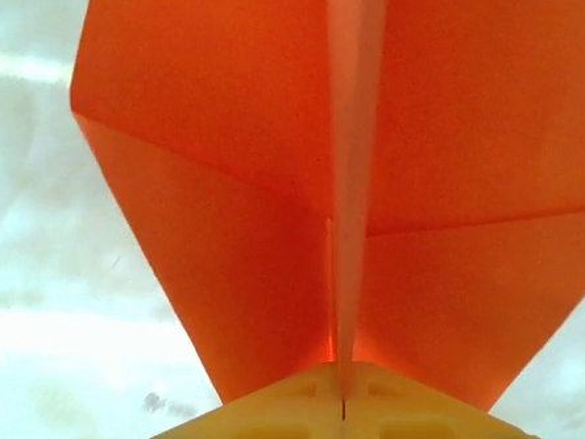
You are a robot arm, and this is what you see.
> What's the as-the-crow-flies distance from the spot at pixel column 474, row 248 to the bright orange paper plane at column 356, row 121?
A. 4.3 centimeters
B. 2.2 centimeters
A. 4.3 centimeters
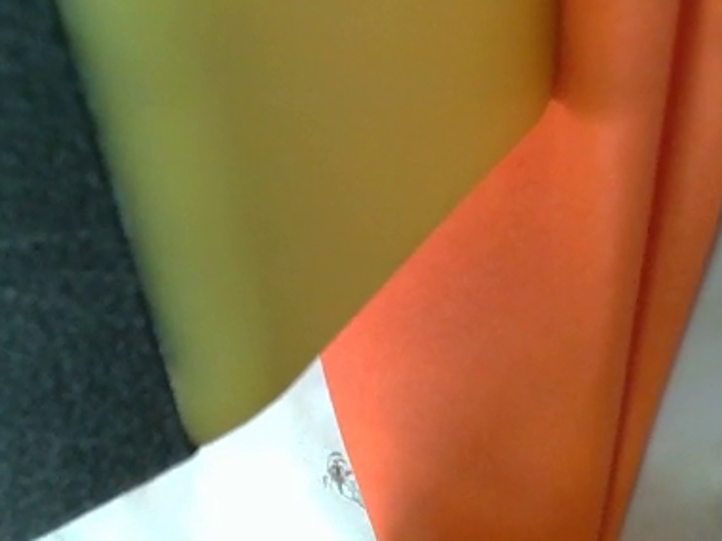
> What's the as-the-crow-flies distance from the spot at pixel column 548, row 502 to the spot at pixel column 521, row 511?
0.4 centimeters
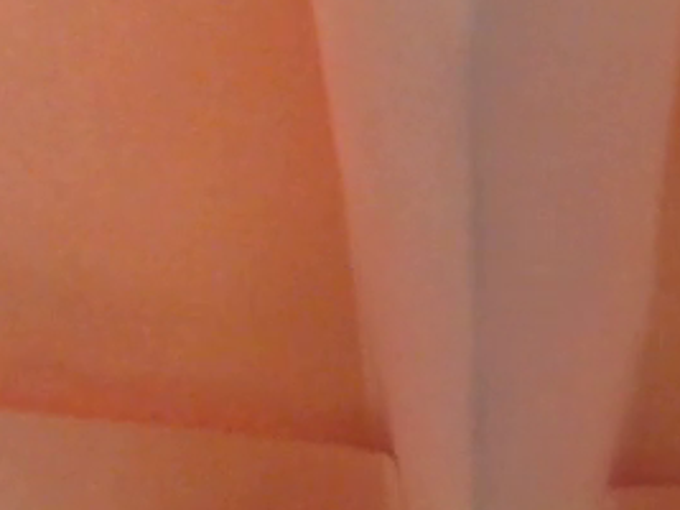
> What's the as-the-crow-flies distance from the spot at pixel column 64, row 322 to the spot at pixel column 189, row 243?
1.3 centimeters
